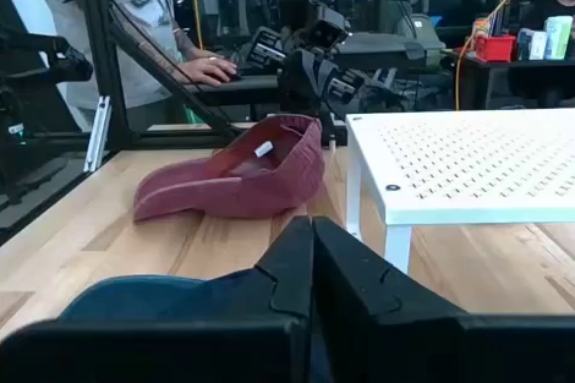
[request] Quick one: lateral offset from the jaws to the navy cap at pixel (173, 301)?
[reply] 9.6 centimeters left
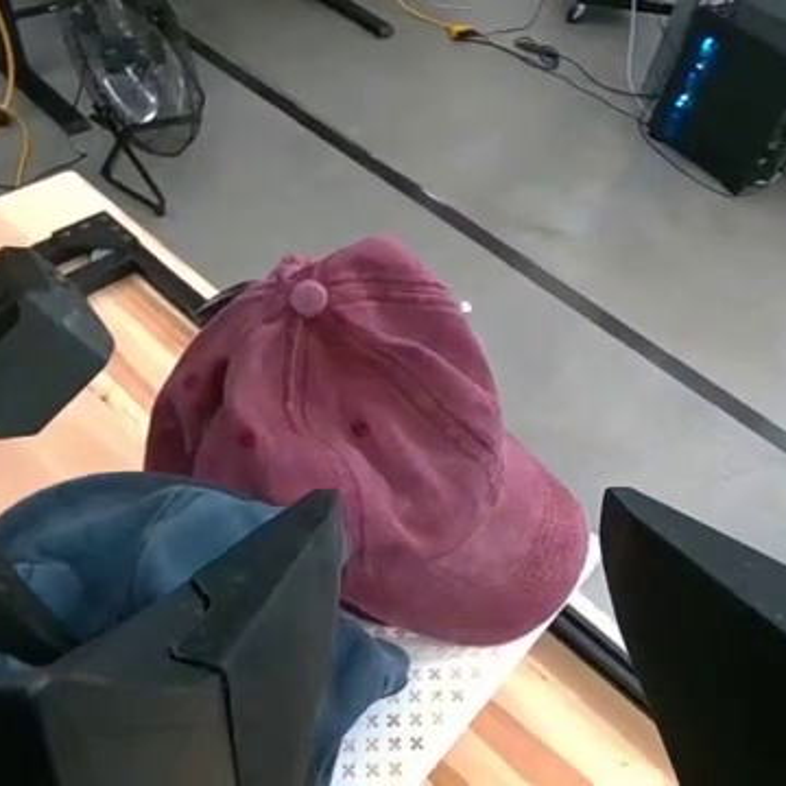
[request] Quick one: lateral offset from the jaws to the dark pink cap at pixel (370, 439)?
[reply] 3.3 centimeters left
